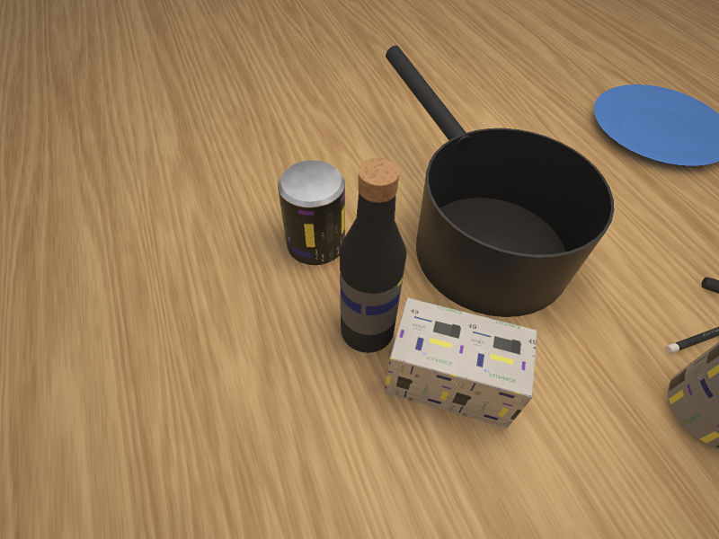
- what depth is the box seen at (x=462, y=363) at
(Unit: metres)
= 0.418
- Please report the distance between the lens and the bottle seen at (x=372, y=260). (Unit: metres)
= 0.391
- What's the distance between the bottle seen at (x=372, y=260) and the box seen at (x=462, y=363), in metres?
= 0.125
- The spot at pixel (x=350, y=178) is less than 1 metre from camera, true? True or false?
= True.
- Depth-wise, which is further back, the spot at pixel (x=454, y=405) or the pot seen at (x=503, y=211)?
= pot seen at (x=503, y=211)
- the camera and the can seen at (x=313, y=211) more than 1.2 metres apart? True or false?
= False.
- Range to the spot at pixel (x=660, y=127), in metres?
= 0.761
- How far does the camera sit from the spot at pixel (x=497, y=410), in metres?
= 0.440
